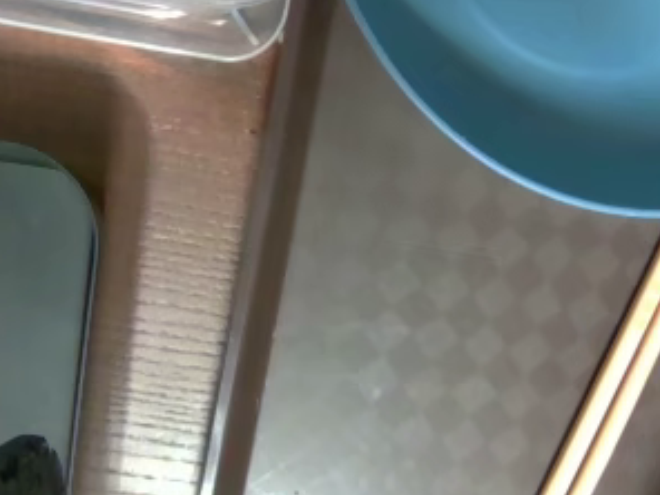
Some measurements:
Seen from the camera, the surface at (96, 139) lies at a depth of 9.1 inches.
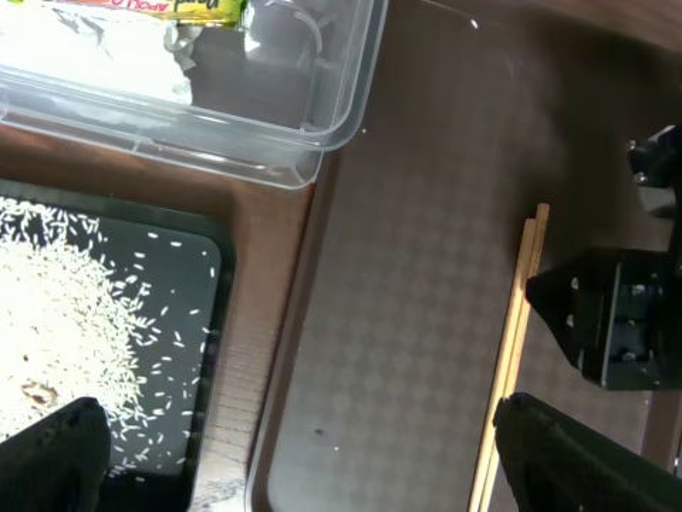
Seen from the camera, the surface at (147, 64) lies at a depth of 10.1 inches.
